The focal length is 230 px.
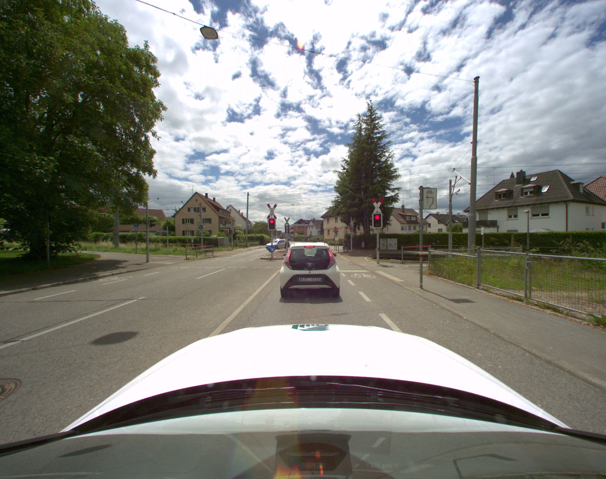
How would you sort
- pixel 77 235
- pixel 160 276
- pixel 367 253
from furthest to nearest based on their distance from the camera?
pixel 367 253
pixel 77 235
pixel 160 276

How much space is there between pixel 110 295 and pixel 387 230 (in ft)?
204

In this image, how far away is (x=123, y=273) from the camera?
11.1m

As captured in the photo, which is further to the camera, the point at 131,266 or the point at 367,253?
the point at 367,253

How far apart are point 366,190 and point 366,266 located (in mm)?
16933

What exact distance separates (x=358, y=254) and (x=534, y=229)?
19364mm

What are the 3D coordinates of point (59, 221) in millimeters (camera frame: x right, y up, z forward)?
(-15330, 1030, 14011)

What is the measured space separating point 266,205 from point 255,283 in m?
11.2

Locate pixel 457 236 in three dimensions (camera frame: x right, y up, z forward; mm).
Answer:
(16192, 205, 24398)

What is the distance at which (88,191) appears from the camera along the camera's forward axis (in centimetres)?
1087

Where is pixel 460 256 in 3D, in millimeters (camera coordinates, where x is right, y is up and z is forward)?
(4986, -578, 7392)

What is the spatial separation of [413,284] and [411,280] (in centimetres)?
84

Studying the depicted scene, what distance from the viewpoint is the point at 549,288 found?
20.8 feet

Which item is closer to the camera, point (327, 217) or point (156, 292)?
point (156, 292)

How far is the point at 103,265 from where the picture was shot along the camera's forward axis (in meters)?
13.4

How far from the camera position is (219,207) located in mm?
59222

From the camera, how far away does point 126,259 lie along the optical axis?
1667cm

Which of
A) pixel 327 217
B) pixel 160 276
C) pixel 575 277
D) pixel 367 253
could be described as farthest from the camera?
pixel 327 217

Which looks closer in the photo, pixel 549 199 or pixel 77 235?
pixel 77 235

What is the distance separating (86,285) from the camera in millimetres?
8194

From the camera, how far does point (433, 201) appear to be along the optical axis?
6.87 metres

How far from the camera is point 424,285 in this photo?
7264mm

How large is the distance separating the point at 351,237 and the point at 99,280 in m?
21.5
